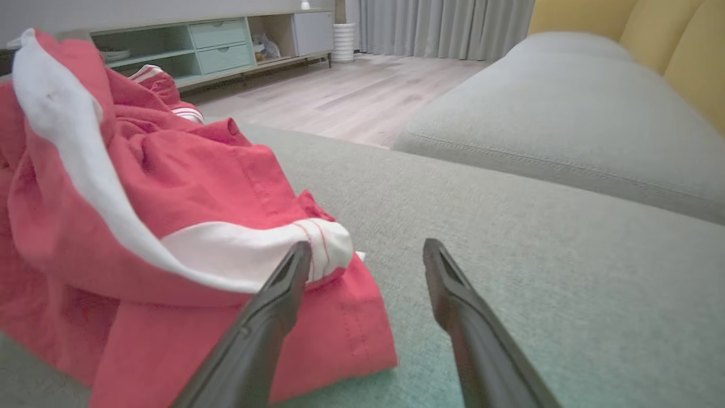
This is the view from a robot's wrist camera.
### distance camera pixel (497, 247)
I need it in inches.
Approximately 7.3 in.

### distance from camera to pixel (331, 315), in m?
Approximately 0.116 m.

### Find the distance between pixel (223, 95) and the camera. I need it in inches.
Approximately 81.8 in.

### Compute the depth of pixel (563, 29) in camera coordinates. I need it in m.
Approximately 1.959 m.

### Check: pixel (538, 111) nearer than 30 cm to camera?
No.

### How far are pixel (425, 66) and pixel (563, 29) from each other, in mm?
Approximately 1197 mm.

